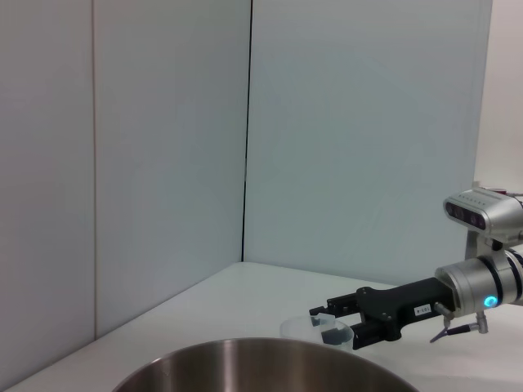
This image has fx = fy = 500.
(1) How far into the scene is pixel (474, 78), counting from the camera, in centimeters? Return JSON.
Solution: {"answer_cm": 78.7}
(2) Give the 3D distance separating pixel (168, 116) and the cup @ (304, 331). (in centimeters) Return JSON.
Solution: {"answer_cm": 36.7}
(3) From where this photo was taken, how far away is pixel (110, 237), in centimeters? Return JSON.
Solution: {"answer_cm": 62.5}
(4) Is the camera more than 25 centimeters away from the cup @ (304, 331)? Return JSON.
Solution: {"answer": true}
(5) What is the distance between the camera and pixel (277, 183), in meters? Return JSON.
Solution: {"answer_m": 0.942}
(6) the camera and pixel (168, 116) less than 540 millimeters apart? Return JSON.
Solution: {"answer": false}
